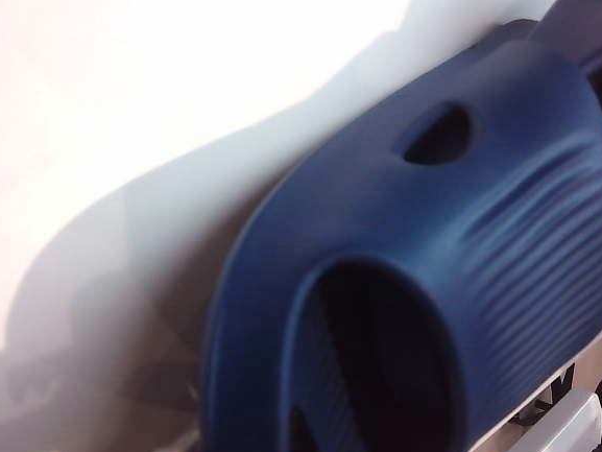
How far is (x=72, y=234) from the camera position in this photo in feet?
0.380

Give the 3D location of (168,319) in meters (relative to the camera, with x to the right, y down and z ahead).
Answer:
(-0.038, 0.027, 0.135)

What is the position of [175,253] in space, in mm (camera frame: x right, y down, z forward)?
(-36, 8, 135)

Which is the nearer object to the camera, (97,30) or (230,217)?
(97,30)

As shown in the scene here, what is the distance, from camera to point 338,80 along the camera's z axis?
17.2 cm

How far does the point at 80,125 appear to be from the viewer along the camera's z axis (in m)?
0.114

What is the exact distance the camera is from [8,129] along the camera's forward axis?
4.11 inches

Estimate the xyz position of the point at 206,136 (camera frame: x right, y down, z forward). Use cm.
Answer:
(-2.7, -2.6, 13.7)

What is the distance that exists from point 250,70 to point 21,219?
76mm

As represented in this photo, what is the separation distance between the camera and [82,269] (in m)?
0.118

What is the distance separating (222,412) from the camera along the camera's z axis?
0.087 m

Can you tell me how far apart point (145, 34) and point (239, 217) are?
5.7 cm

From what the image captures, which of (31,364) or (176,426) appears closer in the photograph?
(31,364)

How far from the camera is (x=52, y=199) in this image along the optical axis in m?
0.112

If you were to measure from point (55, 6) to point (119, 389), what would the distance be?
9.6cm

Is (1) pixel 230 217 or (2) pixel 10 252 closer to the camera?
(2) pixel 10 252

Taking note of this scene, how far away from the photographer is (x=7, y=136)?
0.342ft

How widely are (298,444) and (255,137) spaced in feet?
0.312

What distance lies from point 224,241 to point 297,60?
65mm

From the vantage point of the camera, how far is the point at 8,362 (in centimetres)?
11.0
